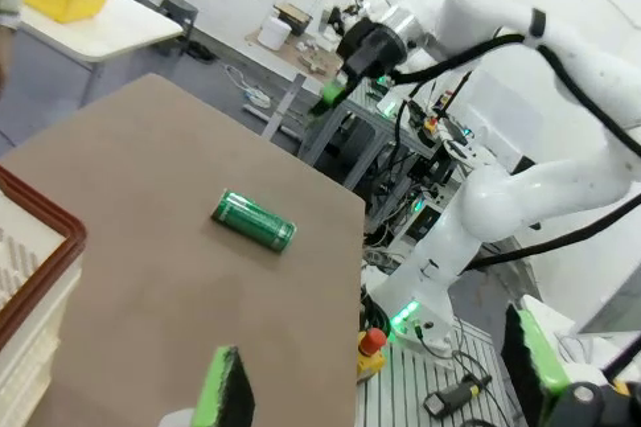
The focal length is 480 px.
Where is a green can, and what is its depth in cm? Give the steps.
Location: (237, 212)
Endpoints: (218, 202), (291, 240)
Size in pixels = sqrt((291 - 218)**2 + (240 - 202)**2) = 82 px
True size ~ 13.0 cm
Distance = focal length * true size / size in pixels = 480 * 13.0 / 82 = 76.1 cm
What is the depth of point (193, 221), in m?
0.71
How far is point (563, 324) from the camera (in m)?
1.26
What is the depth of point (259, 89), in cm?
376.4
